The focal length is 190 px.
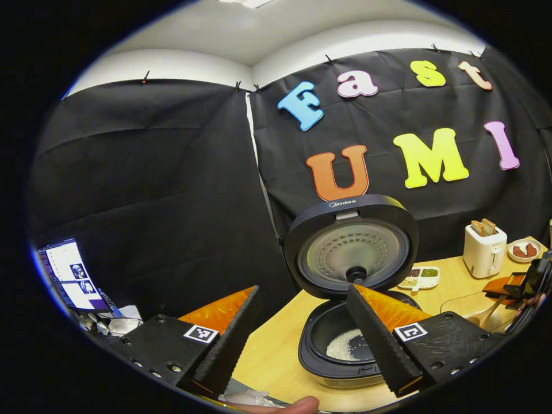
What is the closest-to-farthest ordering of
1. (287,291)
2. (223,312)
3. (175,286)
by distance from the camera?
(223,312), (175,286), (287,291)

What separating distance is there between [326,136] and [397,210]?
2.547 feet

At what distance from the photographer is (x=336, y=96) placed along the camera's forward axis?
780mm

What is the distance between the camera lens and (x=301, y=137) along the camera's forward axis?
3.014ft

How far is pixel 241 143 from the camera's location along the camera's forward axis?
0.982 m

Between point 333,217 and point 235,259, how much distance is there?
74.8cm

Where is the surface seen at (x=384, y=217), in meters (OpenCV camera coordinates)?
(0.135, 0.015, 0.201)

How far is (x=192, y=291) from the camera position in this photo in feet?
2.240

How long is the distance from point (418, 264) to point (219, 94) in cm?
140.5

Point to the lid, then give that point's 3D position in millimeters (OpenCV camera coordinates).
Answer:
(353, 244), at (118, 67, 260)

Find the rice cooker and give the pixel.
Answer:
[353, 344]

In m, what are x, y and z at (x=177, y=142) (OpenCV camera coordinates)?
(-0.474, -0.333, 0.725)

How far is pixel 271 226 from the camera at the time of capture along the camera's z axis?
3.441 feet

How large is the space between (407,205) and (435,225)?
0.161 metres

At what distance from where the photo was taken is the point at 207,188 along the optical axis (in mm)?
823

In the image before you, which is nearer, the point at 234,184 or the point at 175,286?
the point at 175,286

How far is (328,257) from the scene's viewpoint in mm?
286

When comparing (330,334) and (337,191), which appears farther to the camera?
(337,191)

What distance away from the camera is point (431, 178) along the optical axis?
539 millimetres
